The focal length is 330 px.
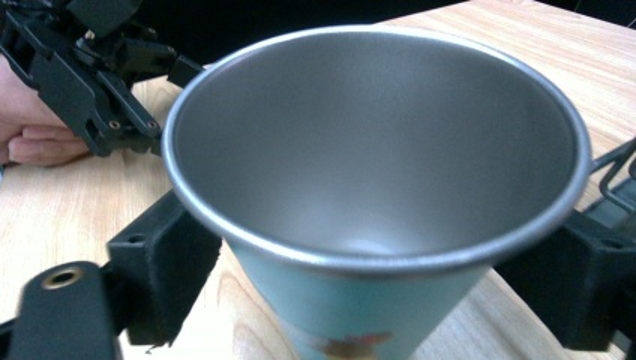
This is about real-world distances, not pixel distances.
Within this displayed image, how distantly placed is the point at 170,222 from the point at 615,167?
15.7 centimetres

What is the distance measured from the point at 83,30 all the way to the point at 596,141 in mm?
341

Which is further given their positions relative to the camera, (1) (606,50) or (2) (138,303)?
(1) (606,50)

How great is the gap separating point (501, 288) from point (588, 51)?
0.30 m

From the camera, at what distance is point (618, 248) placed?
62 mm

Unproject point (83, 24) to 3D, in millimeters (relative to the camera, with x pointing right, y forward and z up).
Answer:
(-135, 187, 89)

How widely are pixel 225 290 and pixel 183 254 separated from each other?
0.10 metres

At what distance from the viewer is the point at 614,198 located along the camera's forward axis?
132mm

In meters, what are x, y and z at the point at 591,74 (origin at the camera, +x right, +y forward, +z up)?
(0.248, 0.292, 0.095)

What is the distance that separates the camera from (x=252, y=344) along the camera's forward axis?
14.3 cm

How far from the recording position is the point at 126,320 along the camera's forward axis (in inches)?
2.55

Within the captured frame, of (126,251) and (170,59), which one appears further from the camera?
(170,59)

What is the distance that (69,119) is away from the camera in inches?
6.82

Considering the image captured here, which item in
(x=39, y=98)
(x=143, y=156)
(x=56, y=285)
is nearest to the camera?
(x=56, y=285)

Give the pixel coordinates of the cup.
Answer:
(375,150)

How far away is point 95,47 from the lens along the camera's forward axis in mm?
187

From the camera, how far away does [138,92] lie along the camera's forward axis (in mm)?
312

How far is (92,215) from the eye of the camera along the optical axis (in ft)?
0.66
